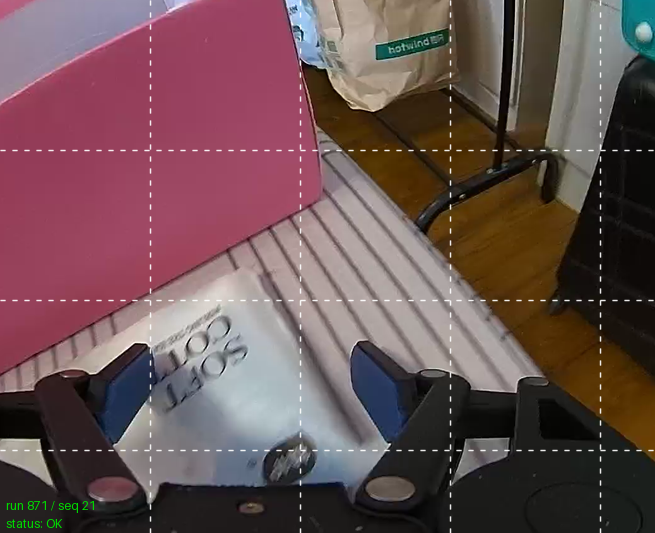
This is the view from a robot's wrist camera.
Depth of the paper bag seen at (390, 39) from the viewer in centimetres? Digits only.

93.1

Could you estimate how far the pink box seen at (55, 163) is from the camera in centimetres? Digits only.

13.3

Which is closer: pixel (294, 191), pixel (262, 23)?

pixel (262, 23)

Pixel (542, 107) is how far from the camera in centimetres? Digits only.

113.0

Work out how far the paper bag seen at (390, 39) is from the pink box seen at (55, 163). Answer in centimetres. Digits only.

94.6

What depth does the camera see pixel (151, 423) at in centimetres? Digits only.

14.1

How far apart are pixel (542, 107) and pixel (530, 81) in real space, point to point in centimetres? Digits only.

10.3

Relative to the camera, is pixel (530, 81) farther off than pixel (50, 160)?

Yes.

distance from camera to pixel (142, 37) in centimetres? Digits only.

12.2

